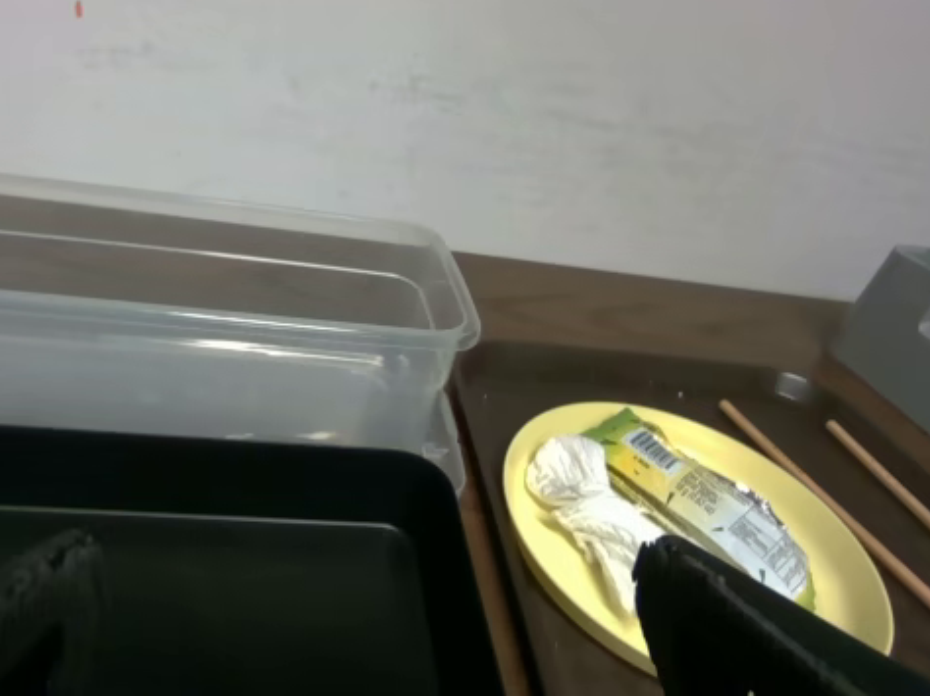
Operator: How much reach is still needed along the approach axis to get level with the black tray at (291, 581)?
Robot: The along-axis distance from the fingertips to the black tray at (291, 581) works out to 13.0 cm.
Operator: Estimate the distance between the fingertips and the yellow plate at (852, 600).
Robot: Right now, the yellow plate is 31.9 cm from the gripper tips.
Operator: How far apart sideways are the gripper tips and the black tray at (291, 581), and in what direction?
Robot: Compared with the fingertips, the black tray at (291, 581) sits off to the side by 3.4 cm to the left.
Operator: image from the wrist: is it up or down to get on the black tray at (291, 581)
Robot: As shown by the wrist cam, the gripper reaches the black tray at (291, 581) in aim by moving down.
